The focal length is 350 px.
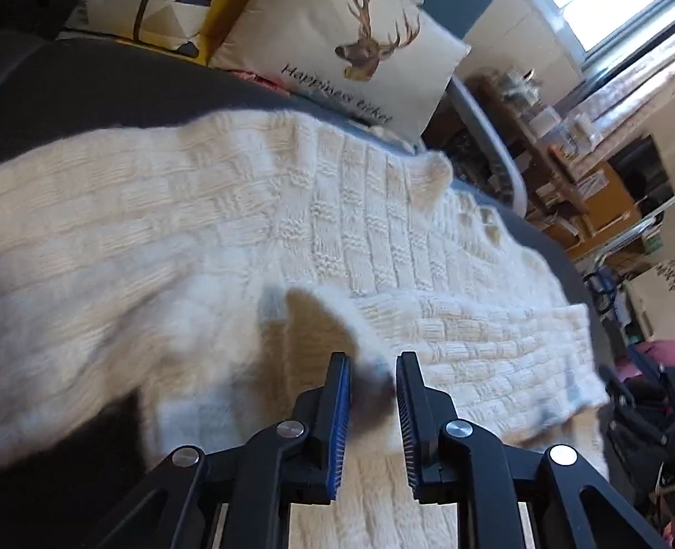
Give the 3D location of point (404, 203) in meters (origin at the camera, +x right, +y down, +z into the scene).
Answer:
(0.047, -0.051, 0.241)

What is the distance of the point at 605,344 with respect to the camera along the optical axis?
0.47 metres

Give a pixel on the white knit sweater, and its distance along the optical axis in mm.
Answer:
[242, 237], 144 mm

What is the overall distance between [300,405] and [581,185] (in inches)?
52.85

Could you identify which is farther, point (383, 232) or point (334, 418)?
point (383, 232)

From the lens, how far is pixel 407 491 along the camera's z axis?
0.410ft

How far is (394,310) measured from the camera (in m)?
0.18

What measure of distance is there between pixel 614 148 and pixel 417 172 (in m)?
1.54

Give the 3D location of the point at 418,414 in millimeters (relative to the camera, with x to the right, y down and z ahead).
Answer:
(20, 36, 82)

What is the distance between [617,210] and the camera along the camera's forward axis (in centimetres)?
151.6

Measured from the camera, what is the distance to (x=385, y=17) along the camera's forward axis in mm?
517

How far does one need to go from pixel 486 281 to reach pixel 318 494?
237 mm

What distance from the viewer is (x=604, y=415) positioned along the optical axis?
306 mm

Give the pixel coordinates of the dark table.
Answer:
(68, 85)

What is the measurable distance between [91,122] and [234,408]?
158mm

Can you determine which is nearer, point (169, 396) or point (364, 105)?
point (169, 396)

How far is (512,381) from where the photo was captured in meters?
0.21

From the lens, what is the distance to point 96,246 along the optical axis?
10.0 centimetres

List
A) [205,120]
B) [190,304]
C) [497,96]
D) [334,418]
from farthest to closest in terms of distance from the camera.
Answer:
[497,96] → [205,120] → [190,304] → [334,418]
